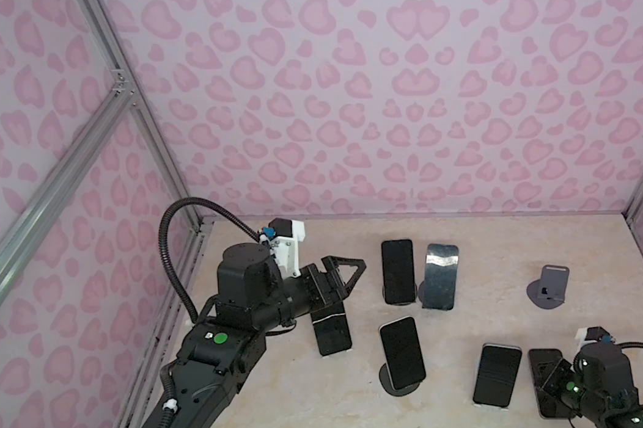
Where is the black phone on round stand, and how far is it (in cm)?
(400, 339), 83.7 cm
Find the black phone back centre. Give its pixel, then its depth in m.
(398, 257), 0.995 m
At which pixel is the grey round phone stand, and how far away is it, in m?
(549, 292), 1.020 m
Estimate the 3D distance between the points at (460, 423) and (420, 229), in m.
0.513
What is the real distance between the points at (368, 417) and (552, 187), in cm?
75.5
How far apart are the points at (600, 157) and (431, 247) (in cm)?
50.1
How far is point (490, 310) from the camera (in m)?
1.044
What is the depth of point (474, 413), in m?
0.890
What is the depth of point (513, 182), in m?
1.189
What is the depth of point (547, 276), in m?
1.005
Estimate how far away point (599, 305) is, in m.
1.060
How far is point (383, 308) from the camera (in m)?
1.042
